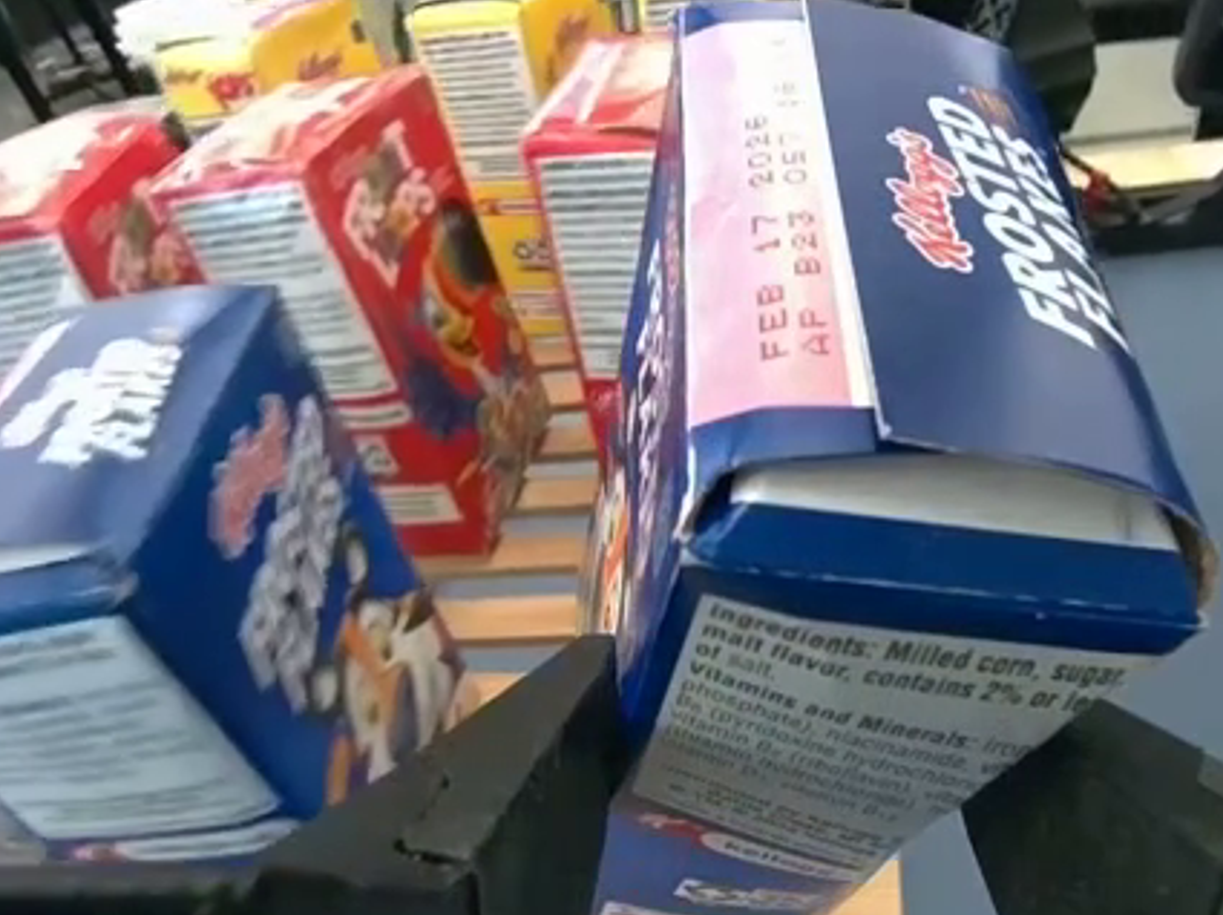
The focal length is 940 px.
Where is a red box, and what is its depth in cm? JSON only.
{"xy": [317, 202], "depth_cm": 20.9}
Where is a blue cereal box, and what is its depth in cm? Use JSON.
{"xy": [130, 620], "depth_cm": 10.7}
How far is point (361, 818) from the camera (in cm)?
6.4
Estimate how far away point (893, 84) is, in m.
0.083
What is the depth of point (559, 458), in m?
0.313
